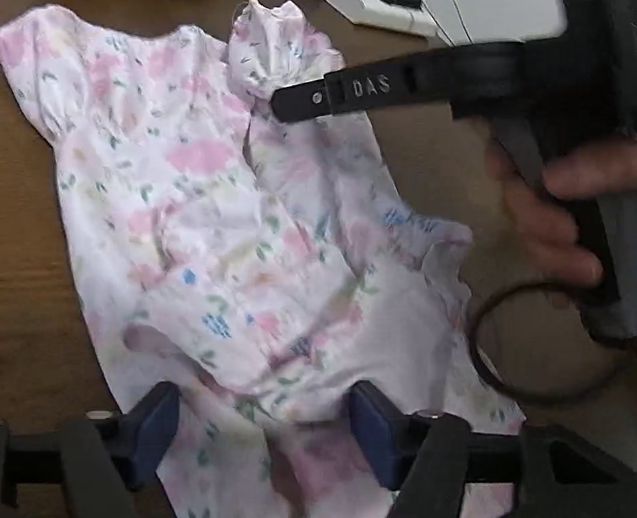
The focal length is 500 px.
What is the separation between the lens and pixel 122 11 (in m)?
0.35

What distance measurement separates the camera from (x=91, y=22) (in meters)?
0.33

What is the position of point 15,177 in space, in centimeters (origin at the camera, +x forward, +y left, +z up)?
(21.1, 14.6, 4.1)

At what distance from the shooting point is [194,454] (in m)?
0.15

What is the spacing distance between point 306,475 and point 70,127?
0.19 metres

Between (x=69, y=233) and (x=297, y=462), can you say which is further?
(x=69, y=233)

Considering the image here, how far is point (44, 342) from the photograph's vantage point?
169 mm

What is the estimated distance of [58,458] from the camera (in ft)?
0.27

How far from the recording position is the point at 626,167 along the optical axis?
15.7cm

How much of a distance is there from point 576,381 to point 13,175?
347 millimetres

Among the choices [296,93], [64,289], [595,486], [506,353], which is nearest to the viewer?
[595,486]

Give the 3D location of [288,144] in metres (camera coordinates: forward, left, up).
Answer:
(0.253, 0.015, 0.058)

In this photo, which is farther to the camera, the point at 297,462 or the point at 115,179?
the point at 115,179

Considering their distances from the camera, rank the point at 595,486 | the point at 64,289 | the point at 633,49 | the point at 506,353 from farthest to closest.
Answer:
the point at 506,353
the point at 64,289
the point at 633,49
the point at 595,486

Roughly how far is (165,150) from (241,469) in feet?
0.50

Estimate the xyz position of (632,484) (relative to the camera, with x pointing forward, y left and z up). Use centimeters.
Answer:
(6.6, -5.3, -3.7)

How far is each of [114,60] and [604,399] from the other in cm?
37.4

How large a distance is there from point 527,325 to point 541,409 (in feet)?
0.20

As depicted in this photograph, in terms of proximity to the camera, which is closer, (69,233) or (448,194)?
(69,233)

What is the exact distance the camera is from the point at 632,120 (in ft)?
0.46

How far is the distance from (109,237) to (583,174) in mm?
181

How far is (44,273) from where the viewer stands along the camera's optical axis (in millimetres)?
187

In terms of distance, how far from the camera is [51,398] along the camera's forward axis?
0.16m
